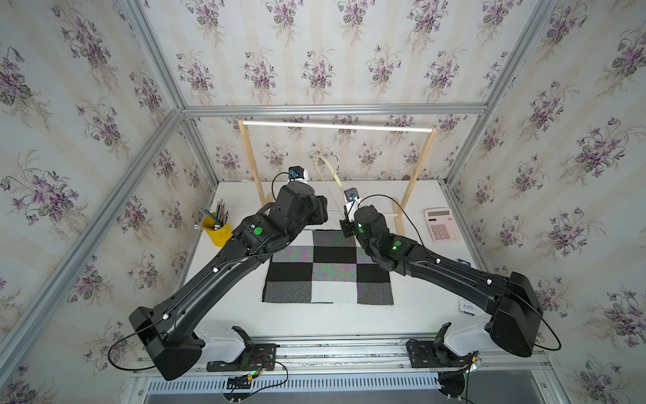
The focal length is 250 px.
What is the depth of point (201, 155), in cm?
111.0
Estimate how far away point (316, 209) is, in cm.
59.3
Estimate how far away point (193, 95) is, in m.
0.943
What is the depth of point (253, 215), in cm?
48.0
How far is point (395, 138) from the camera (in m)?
1.108
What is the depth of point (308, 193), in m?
0.484
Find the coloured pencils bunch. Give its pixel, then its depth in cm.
(219, 221), 95.7 cm
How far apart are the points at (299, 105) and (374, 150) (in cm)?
40.4
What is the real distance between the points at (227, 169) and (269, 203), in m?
0.823
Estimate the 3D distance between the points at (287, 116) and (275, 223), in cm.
67.3
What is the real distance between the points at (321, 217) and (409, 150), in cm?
74.4
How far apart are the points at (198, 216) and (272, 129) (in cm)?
51.9
